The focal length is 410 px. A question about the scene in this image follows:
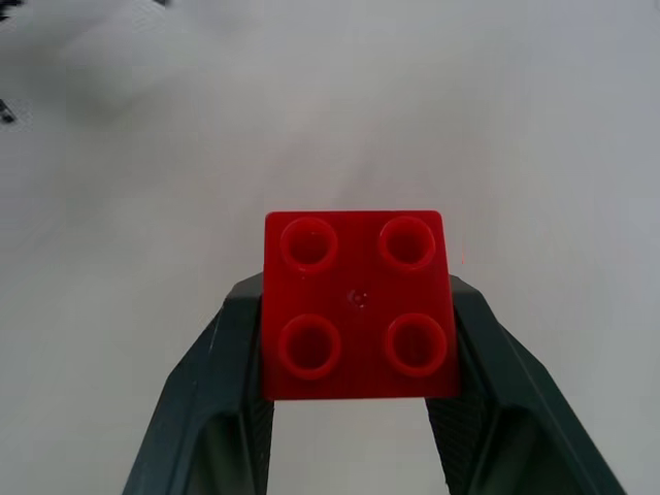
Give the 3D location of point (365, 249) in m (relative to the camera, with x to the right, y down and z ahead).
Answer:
(0.007, 0.001, 0.071)

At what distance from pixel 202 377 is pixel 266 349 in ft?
0.038

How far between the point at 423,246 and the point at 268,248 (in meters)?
0.027

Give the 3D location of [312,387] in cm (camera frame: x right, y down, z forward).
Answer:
(-0.2, 2.3, 6.6)

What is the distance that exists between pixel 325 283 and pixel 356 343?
11mm

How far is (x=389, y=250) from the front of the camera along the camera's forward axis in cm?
7.2

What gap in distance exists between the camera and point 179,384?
0.060 m

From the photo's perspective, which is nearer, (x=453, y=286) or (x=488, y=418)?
(x=488, y=418)

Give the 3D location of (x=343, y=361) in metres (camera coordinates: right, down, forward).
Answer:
(0.003, 0.019, 0.067)

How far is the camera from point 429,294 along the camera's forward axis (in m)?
0.070

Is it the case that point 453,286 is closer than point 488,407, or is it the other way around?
point 488,407

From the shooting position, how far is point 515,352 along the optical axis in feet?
0.212

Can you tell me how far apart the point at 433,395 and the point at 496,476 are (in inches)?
0.62

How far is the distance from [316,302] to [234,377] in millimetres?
18

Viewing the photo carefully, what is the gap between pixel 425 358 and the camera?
67 mm

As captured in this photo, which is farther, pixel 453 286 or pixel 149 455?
pixel 453 286

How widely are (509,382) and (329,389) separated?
1.08 inches

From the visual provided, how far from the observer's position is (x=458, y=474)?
2.84 inches

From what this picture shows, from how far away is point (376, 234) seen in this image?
72 millimetres

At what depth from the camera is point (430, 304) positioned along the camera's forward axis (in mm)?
69

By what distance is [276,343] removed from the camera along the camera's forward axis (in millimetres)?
68
